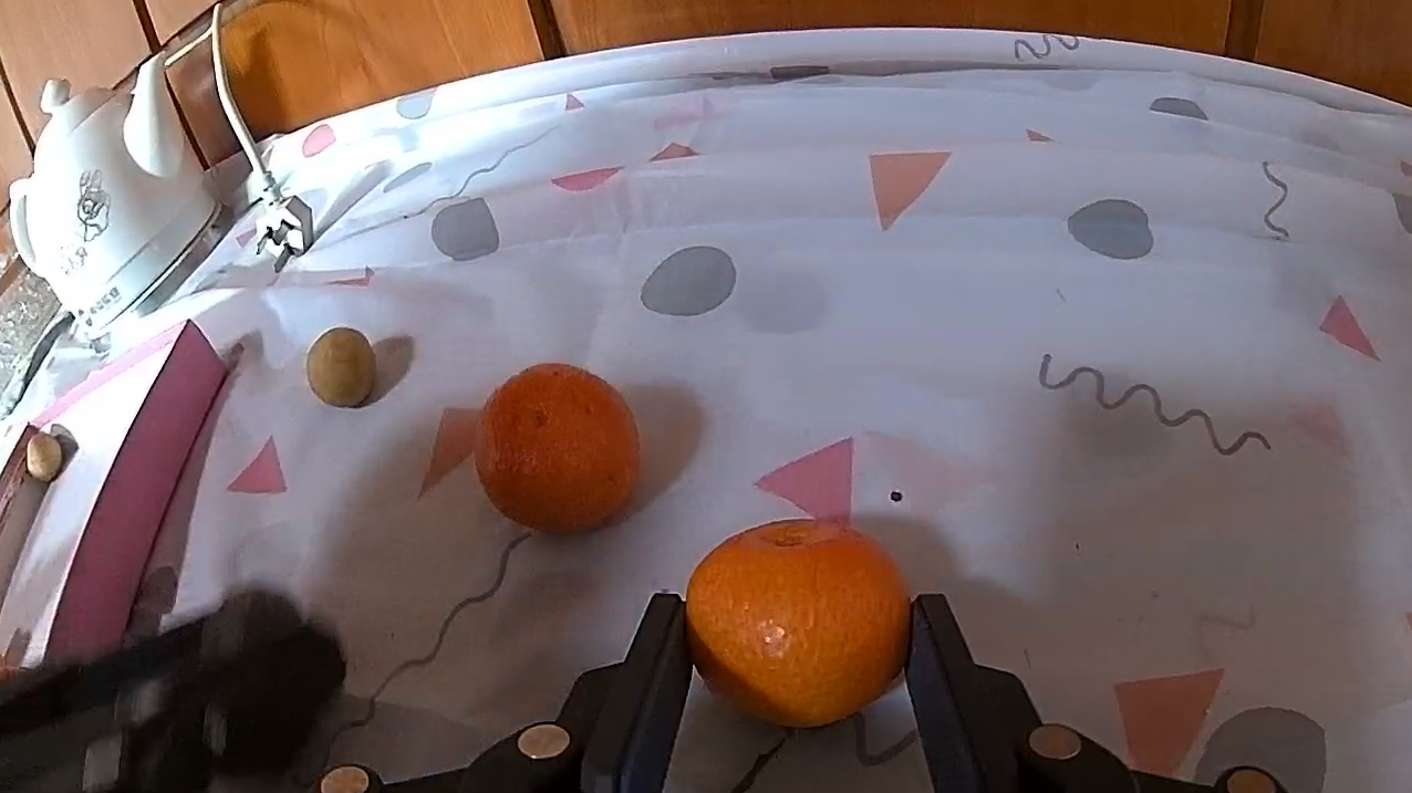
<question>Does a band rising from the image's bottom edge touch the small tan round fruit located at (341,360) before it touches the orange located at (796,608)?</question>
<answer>No.</answer>
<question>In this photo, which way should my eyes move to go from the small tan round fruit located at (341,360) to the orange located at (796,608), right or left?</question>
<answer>Right.</answer>
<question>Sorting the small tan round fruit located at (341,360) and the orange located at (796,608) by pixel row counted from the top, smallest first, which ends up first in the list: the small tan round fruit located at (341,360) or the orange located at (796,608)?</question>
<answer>The small tan round fruit.</answer>
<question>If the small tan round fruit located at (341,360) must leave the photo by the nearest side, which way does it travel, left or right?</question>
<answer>Left.</answer>
